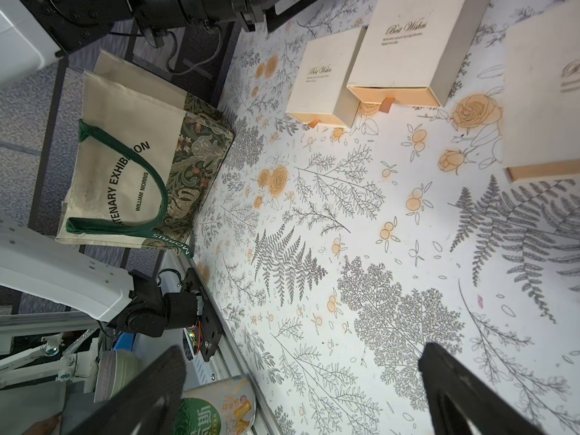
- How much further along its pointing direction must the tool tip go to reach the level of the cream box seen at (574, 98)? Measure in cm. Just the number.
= 8.7
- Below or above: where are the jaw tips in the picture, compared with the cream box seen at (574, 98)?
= Below.
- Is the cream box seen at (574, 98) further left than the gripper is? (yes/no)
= No.
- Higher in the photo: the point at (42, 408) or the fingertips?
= The fingertips.
